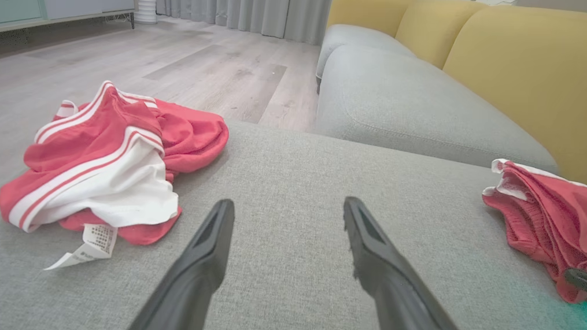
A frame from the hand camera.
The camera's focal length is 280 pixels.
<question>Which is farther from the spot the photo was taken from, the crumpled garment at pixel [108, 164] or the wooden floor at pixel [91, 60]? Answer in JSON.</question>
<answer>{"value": "wooden floor"}</answer>
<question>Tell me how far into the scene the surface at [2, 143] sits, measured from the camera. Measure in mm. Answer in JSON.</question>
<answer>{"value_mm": 912}</answer>
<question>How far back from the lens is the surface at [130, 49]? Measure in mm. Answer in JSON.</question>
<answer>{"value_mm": 2065}</answer>
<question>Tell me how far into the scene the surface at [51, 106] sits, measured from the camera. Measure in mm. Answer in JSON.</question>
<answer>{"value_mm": 1168}</answer>
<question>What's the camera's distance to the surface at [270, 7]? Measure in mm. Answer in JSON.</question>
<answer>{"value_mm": 3502}</answer>
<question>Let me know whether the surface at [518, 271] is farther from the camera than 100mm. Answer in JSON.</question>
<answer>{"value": true}</answer>
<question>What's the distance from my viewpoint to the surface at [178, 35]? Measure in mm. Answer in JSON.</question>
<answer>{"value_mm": 2738}</answer>
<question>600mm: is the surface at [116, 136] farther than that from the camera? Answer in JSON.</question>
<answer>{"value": false}</answer>
